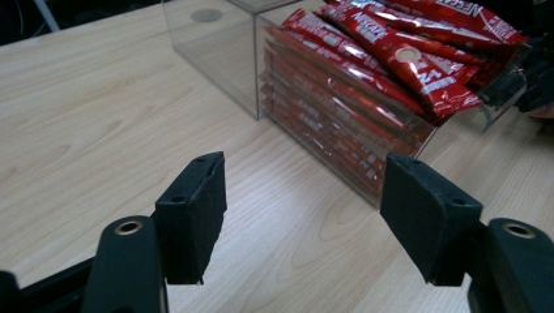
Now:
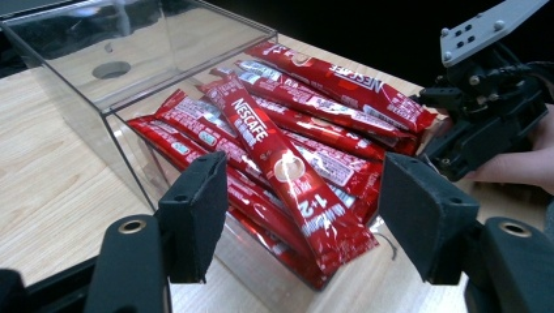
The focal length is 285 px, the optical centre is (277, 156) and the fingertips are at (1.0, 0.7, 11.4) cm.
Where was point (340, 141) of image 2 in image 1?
[441, 50]
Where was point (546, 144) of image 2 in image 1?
out of view
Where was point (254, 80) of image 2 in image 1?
[363, 4]
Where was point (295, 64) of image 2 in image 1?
out of view
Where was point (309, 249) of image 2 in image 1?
[425, 104]
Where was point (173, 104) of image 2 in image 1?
[296, 19]
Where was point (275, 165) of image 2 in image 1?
[396, 52]
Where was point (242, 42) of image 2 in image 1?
out of view
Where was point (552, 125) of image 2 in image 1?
out of view
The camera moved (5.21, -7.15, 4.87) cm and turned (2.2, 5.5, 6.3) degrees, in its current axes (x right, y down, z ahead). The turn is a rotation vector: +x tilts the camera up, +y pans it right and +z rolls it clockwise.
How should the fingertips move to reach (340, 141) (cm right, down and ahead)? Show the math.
Same point in image 1: (441, 50)
Lens distortion: small
With the camera's turn undone = (441, 50) rotated by (-2.2, -5.5, -6.3) degrees = (393, 52)
Parallax in y = 52 - 141 = -89 px
Pixels from centre = 52 - 156 = -104 px
Depth = (focal length · move down - pixels from centre · move ahead) / parallax = (285 · (-7.15) - (-104) · 4.87) / (-89) = (-2037.75 - (-506.48)) / (-89) = -1531.27 / (-89) = 17.2 cm
Right of the camera = (x - centre x) · depth / focal length = (340 - 277) · 17.2 / 285 = 3.8 cm
Down from the camera = (y - centre y) · depth / focal length = (141 - 156) · 17.2 / 285 = -0.9 cm
Offset = (right, down, depth) - fingertips = (3.8, -0.9, 17.2) - (1.0, 0.7, 11.4) = (2.8, -1.6, 5.8) cm
Between the fingers? no
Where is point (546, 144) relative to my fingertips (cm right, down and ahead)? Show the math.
Same point in image 1: out of view, so can't triangulate
Depth by eye ≈ 21.2 cm
Right of the camera ≈ 20.3 cm
Down from the camera ≈ -1.0 cm
Offset = (right, down, depth) - fingertips = (20.3, -1.0, 21.2) - (1.0, 0.7, 11.4) = (19.3, -1.7, 9.8) cm
Between the fingers? no
